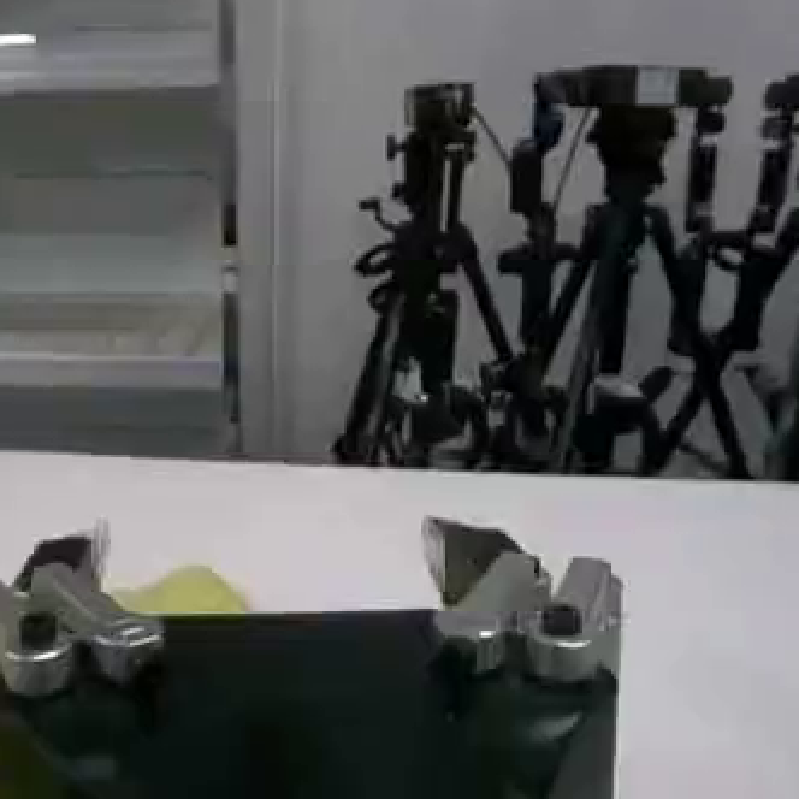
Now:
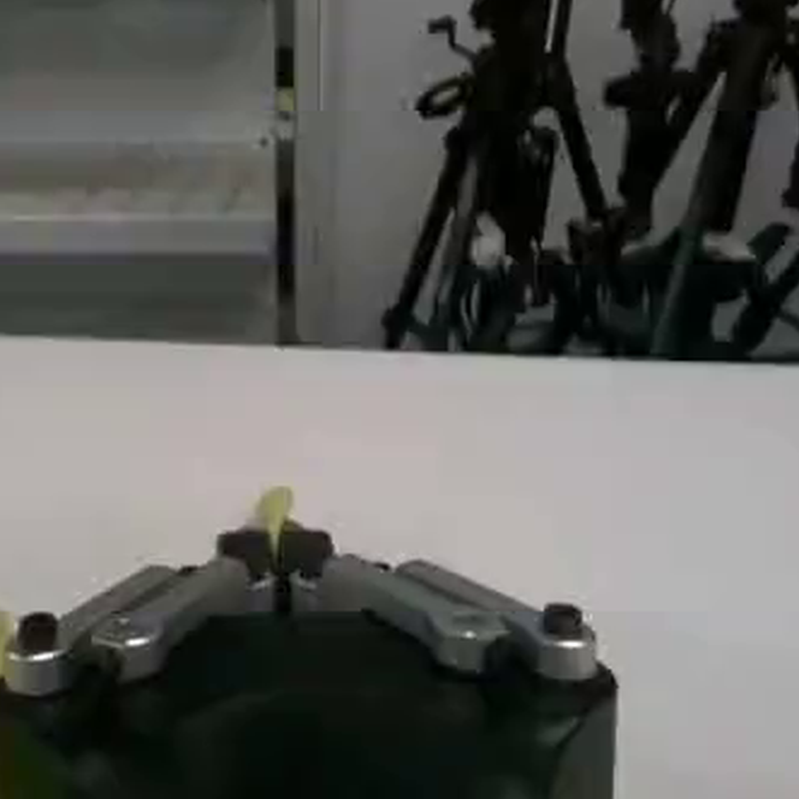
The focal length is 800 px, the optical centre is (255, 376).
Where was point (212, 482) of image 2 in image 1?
[134, 542]
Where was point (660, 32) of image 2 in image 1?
[543, 214]
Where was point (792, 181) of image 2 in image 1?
[672, 332]
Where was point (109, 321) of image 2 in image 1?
[86, 447]
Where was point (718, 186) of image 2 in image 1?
[601, 337]
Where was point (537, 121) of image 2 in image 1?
[442, 284]
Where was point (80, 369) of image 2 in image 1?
[51, 471]
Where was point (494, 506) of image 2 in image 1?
[316, 557]
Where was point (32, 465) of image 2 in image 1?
[13, 532]
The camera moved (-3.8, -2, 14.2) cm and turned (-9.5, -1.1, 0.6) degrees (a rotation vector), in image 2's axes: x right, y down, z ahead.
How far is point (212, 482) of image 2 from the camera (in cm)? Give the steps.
In image 1: (134, 542)
Lens distortion: small
Without the rotation = (134, 542) rotated by (9.5, 1.1, -0.6) degrees = (153, 408)
Disparity in y = 408 − 482 = -74 px
Pixels from centre = 408 − 376 = 32 px
Depth = (focal length × move down − pixels from centre × move ahead) / disparity = (800 × (-2) − 32 × 14.2) / (-74) = (-1600 − 454.4) / (-74) = -2054.4 / (-74) = 27.8 cm
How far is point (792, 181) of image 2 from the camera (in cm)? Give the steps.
In image 1: (672, 332)
Lens distortion: too large to triangulate
Estimated depth ≈ 98.4 cm
